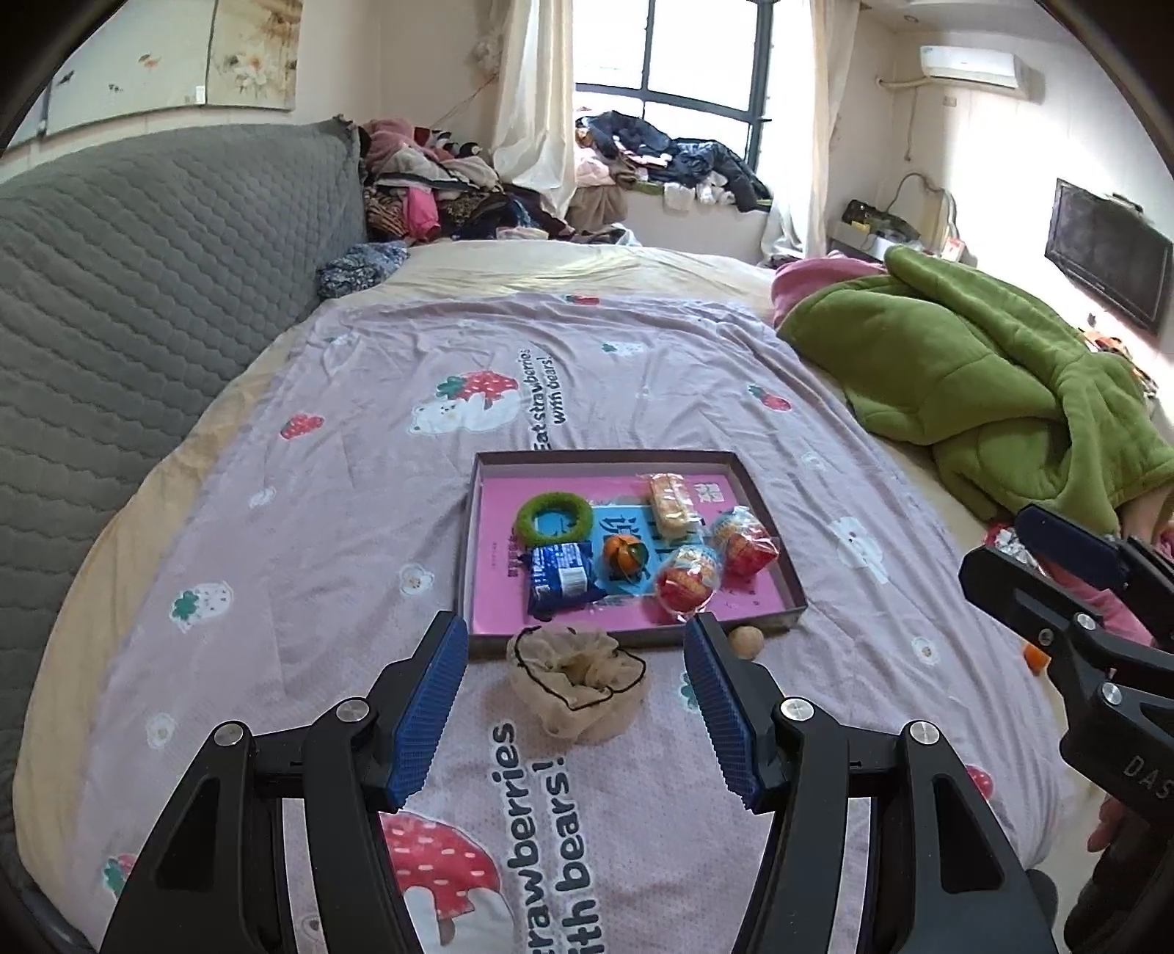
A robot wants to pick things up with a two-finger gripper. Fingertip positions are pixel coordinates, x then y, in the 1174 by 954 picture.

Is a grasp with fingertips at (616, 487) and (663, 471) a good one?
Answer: No

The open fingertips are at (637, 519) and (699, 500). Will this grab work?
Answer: Yes

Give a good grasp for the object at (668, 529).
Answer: [[635, 507], [704, 509]]

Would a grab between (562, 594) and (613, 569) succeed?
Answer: No

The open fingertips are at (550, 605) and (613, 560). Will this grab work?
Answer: No

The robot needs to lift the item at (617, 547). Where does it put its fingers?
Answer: [[591, 558], [656, 570]]

